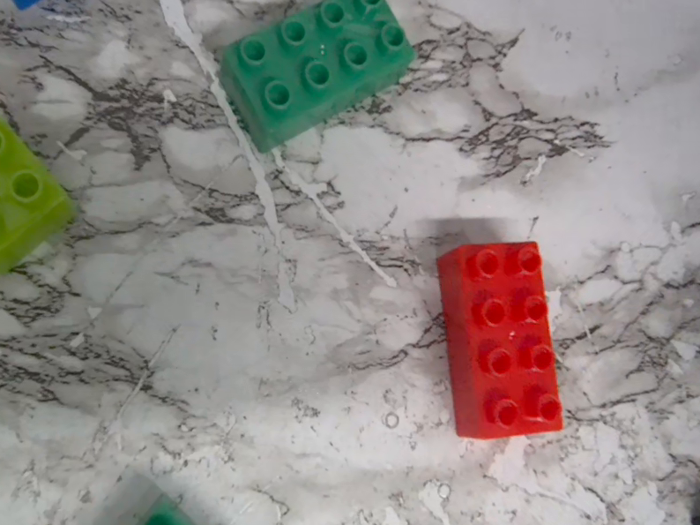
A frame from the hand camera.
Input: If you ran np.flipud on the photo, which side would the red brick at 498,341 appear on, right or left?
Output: right
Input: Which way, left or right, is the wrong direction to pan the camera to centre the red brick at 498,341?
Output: left
